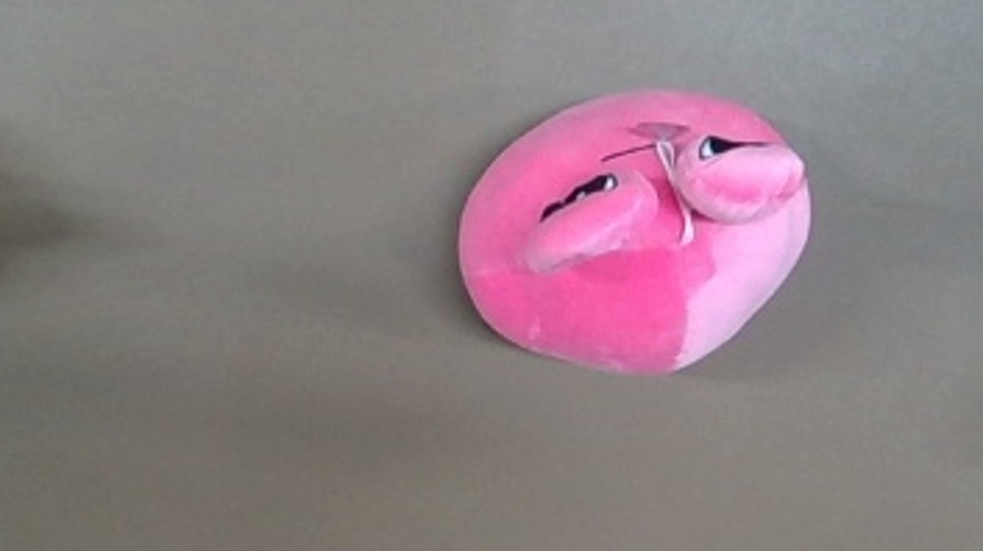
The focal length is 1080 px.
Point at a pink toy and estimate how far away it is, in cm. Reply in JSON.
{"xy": [636, 224], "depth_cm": 47.2}
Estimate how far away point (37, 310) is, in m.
0.68
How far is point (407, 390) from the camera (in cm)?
68.2
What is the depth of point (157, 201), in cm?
66.8
